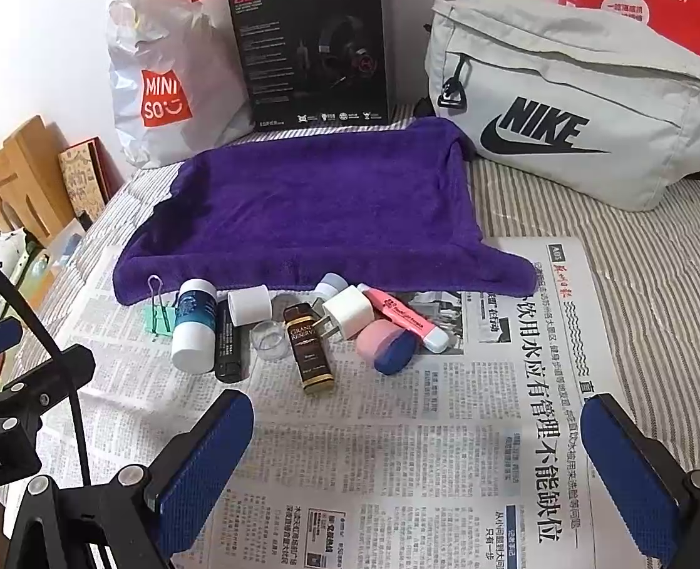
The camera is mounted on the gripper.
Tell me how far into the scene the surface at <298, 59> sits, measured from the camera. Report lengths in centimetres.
46.3
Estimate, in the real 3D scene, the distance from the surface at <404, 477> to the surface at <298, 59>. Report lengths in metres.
0.505
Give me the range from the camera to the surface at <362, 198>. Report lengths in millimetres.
402
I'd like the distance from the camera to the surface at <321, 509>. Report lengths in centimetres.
20.9
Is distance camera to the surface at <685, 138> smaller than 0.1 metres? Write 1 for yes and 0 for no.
0
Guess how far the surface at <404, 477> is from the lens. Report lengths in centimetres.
21.3
